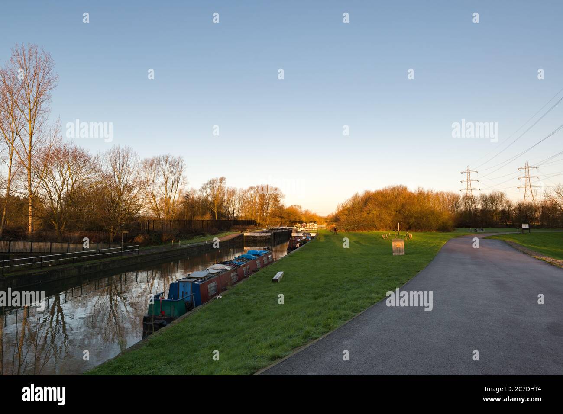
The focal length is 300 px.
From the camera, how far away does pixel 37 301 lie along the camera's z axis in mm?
14461

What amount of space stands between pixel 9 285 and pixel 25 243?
7483mm

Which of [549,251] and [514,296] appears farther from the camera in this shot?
[549,251]

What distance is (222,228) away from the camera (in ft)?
205

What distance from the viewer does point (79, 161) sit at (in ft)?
83.3

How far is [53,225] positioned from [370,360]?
27.4 m

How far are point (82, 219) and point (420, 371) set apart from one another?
96.8ft

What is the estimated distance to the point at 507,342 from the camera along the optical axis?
5672 mm

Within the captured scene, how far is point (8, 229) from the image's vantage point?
79.3 ft

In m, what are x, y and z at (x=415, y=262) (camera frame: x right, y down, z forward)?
(7.44, 3.07, 16.41)

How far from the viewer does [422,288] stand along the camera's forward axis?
10320mm

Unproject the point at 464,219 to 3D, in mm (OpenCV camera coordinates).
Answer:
(41328, 2935, 67000)

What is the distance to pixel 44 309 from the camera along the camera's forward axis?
43.9 ft

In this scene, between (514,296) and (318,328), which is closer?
(318,328)

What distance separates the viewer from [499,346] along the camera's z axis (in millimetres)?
5492

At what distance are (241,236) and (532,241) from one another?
4088 centimetres

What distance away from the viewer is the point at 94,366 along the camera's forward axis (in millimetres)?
8148

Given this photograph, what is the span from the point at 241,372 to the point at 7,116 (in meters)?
28.8

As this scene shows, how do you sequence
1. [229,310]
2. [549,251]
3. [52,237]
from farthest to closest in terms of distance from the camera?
[52,237], [549,251], [229,310]

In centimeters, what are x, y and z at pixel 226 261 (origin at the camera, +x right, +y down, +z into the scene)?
(-337, 335, 1808)

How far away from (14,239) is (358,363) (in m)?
29.1
